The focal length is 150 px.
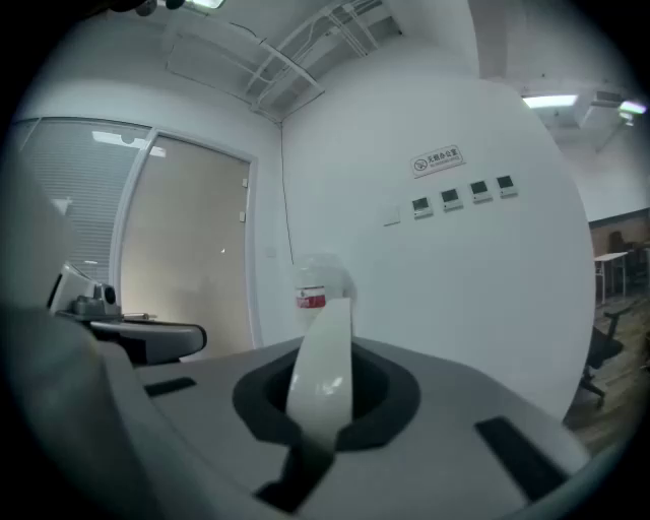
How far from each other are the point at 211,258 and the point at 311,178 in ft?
2.602

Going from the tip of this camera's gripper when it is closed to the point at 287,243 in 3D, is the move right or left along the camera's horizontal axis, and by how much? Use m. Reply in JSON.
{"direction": "left", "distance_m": 0.268}

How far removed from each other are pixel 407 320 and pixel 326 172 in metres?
0.827

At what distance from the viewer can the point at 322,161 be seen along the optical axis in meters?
0.805

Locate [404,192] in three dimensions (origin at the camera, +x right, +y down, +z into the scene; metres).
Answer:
(0.292, -0.258, 0.531)

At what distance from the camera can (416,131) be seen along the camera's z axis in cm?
46.6

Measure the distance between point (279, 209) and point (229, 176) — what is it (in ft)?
1.542

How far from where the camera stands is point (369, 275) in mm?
633

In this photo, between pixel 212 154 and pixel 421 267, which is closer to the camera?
pixel 421 267

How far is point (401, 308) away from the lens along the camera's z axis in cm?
54.5

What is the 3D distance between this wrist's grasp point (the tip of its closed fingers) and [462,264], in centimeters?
54.1

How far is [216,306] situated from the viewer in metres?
0.796

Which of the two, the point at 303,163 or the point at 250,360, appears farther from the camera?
the point at 303,163

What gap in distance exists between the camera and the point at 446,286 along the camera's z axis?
445mm

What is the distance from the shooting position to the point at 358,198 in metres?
0.662

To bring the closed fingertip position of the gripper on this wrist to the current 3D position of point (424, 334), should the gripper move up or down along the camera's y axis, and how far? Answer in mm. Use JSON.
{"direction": "down", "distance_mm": 231}

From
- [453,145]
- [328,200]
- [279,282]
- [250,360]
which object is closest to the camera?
[250,360]

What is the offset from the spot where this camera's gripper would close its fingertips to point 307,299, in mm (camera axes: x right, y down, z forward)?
(-85, 115, 516)

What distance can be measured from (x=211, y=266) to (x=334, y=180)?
0.888m

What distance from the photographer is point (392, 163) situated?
0.552 metres

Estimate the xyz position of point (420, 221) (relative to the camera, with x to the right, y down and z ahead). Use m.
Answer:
(0.334, -0.135, 0.502)

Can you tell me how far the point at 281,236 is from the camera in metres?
1.038

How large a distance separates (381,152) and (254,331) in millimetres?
1237

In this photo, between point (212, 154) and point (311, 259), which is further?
point (212, 154)

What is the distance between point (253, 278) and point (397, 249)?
869mm

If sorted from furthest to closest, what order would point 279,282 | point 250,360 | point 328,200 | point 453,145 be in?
point 279,282, point 328,200, point 453,145, point 250,360

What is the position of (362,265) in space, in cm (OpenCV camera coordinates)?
(14.2, 2.9, 65.3)
